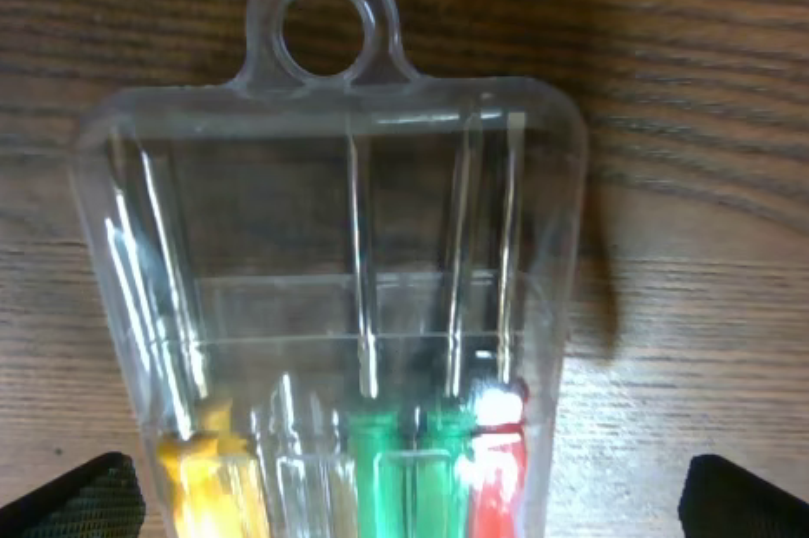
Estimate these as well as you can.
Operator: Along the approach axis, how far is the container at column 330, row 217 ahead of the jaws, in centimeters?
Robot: 2.2
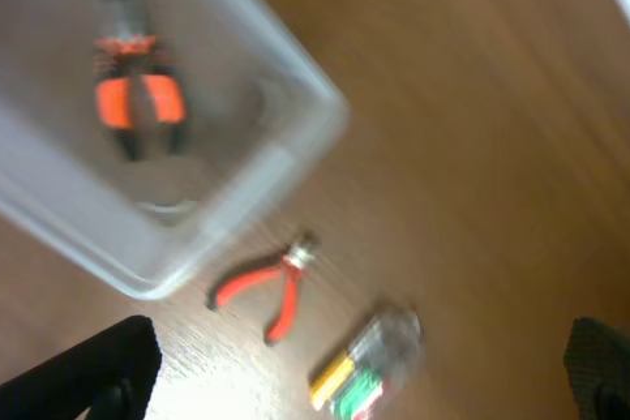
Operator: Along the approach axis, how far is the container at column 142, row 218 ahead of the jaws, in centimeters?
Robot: 23.7
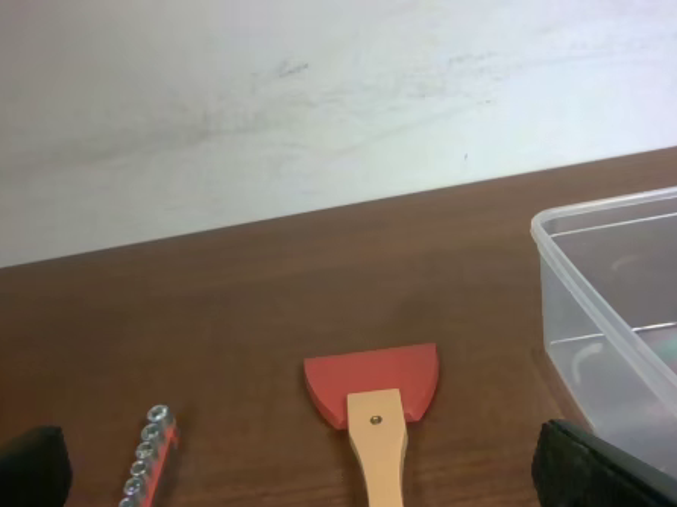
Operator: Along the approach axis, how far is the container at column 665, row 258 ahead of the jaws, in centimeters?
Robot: 20.7
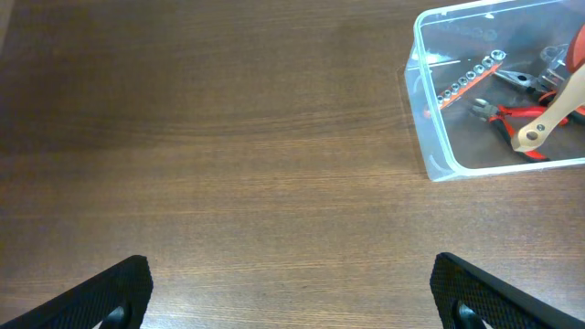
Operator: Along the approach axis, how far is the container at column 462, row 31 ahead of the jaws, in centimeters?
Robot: 31.0
